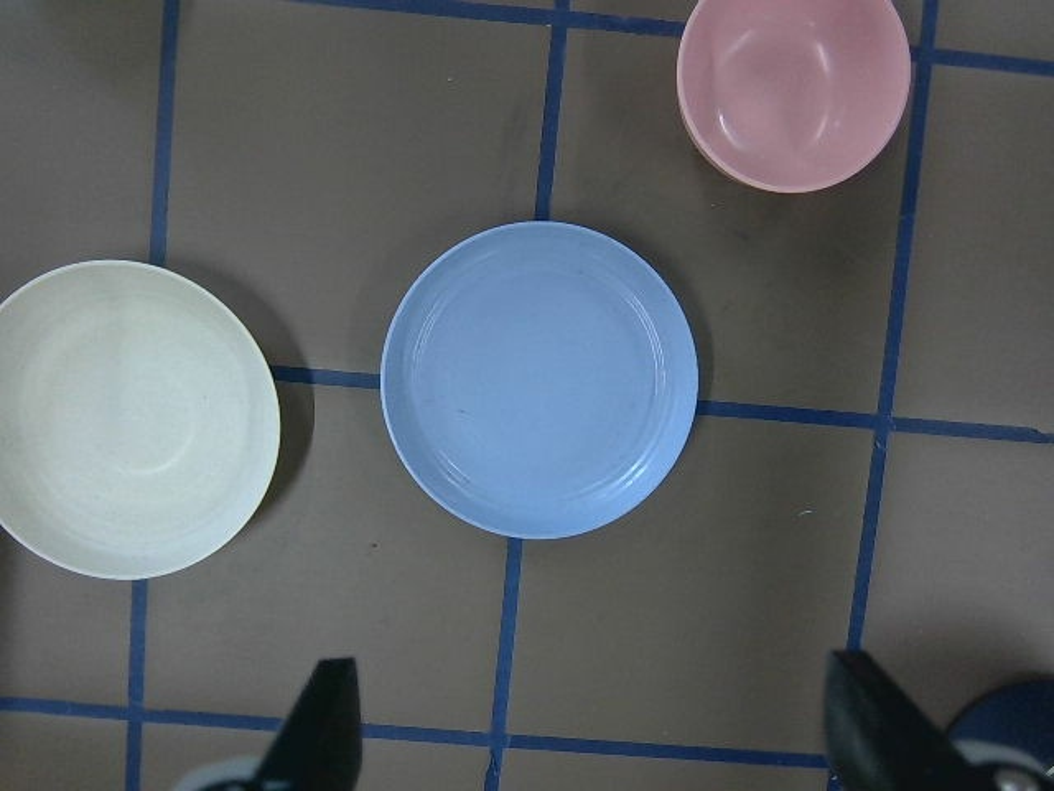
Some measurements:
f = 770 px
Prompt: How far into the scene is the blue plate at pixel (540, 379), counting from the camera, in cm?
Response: approximately 50.4 cm

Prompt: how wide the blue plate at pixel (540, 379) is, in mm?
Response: approximately 204 mm

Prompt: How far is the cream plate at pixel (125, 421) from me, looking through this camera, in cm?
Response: approximately 49.7 cm

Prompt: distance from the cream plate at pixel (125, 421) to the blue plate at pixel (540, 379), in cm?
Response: approximately 27.1 cm

